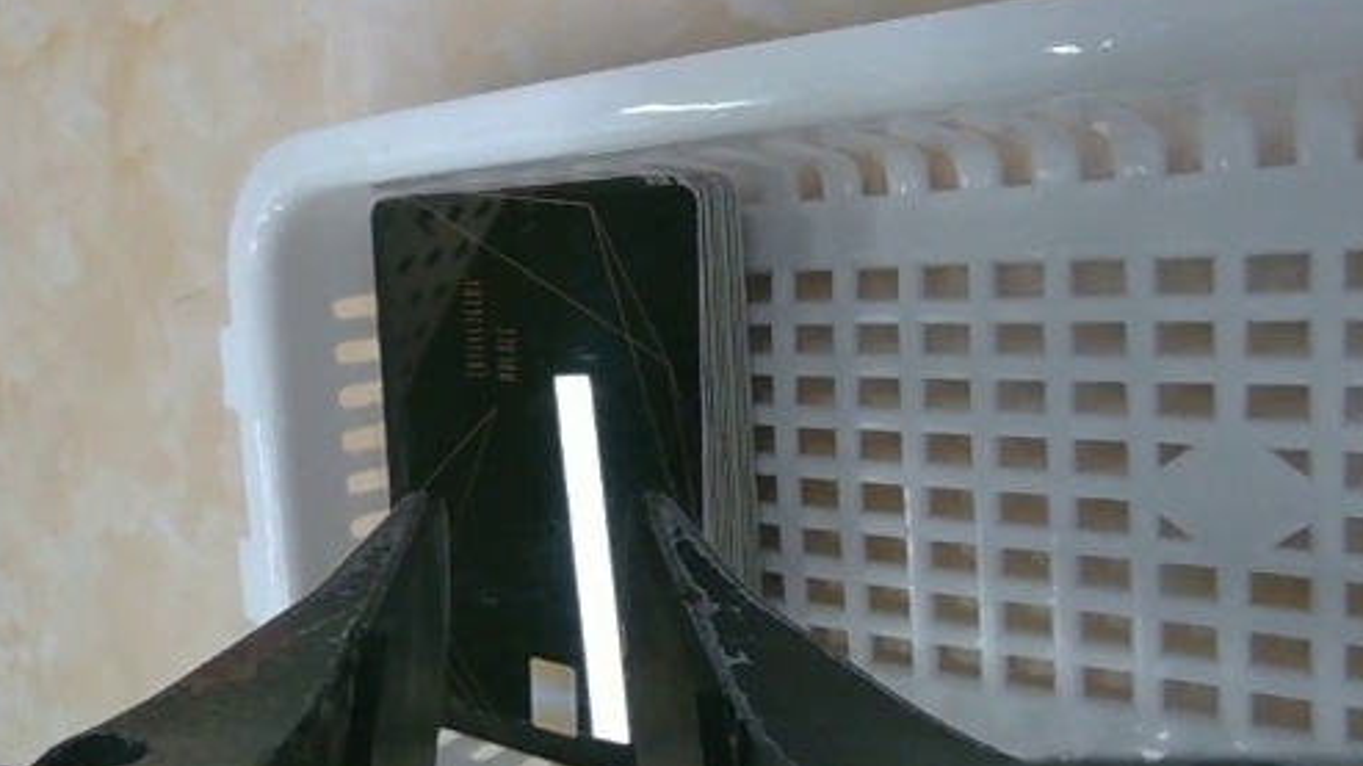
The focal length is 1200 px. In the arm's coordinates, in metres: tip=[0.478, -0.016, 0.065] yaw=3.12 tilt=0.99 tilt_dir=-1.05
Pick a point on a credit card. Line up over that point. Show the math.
Credit card: pixel (529, 344)
Going straight down, the gripper lands at: (717, 468)
Offset right in the image ≈ -0.016 m
Offset up in the image ≈ 0.020 m
Image right, in the arm's axes = (cos(yaw), sin(yaw)) = (cos(3.12), sin(3.12)) = (-1.000, 0.022)
Image up, in the arm's axes = (-sin(yaw), cos(yaw)) = (-0.022, -1.000)
Move = offset right × image right + offset up × image up = -0.016 × (-1.000, 0.022) + 0.020 × (-0.022, -1.000) = (0.016, -0.020) m
New position = tip + move = (0.478, -0.016) + (0.016, -0.020) = (0.494, -0.036) m
Length of the move = √(0.016² + (-0.020)²) = 0.026 m
Already lined up (within 0.02 m)? 0.026 ≥ 0.02, so no
